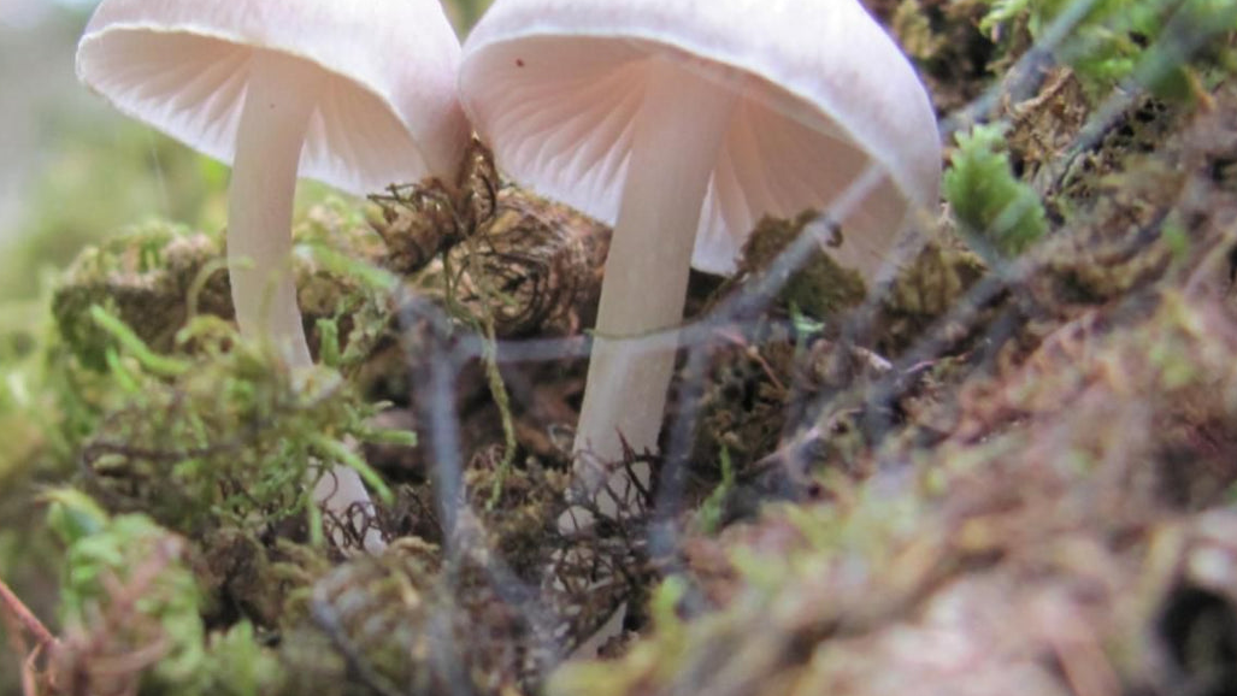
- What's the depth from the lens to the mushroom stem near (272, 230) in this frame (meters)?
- 0.090 m
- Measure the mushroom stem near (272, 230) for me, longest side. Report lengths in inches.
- 1.1 in
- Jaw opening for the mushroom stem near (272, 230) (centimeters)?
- 0.4 cm
